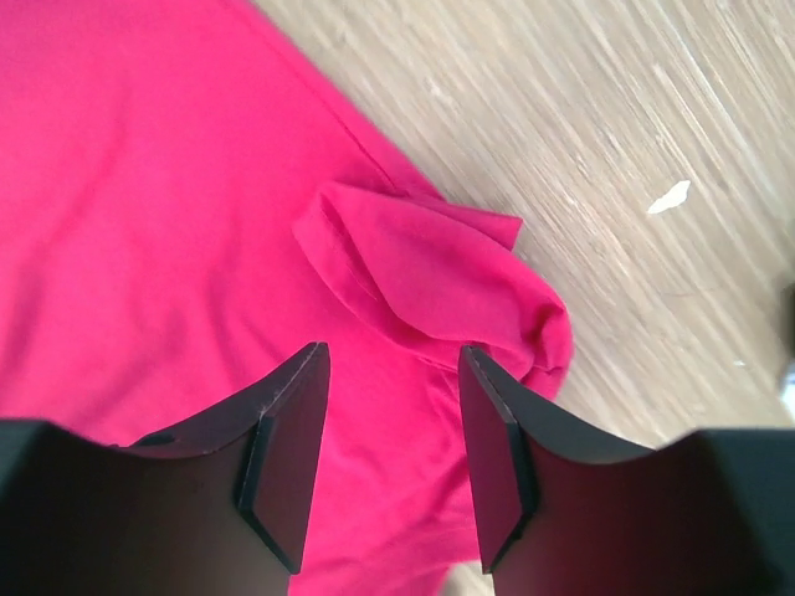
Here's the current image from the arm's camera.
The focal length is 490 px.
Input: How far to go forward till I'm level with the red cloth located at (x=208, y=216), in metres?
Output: I'd say 0.111 m.
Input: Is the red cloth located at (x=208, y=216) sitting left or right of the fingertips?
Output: Left, no doubt.
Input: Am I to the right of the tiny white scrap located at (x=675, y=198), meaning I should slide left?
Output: nope
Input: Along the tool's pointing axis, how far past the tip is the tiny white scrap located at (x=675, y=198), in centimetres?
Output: Roughly 14.4 cm ahead of the tips.
